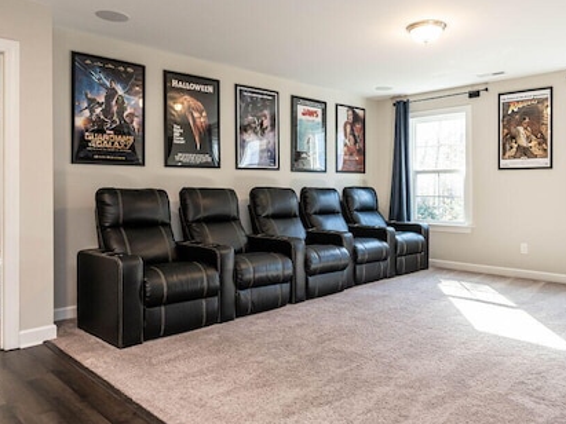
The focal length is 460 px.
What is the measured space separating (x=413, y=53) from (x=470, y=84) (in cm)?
174

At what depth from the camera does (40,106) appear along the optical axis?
3.42 m

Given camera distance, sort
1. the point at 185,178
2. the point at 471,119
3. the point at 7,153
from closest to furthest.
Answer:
the point at 7,153, the point at 185,178, the point at 471,119

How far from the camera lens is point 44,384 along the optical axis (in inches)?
109

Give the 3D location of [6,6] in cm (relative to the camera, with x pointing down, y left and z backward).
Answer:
(-144, 191, -326)

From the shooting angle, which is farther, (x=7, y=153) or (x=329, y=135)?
(x=329, y=135)

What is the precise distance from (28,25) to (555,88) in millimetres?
5246

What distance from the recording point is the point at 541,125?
516 centimetres

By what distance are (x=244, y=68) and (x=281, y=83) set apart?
2.08 ft

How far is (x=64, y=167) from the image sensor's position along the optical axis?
4056mm

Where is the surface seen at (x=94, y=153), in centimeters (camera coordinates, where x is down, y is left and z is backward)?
(-53, 164, -418)

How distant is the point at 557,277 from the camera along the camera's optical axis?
514cm

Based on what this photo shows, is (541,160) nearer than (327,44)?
No

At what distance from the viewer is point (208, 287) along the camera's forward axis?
365cm

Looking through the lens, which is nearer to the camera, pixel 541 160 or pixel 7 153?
pixel 7 153

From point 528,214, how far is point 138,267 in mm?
4460

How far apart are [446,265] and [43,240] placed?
4.75 m

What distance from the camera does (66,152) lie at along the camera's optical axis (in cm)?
406

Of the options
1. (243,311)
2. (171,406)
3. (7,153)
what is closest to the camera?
(171,406)

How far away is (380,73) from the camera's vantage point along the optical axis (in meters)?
5.29

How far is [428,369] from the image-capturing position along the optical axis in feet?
9.15

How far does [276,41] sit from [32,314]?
2.92m

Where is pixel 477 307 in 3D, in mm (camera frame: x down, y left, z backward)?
(857, -1759, -4126)
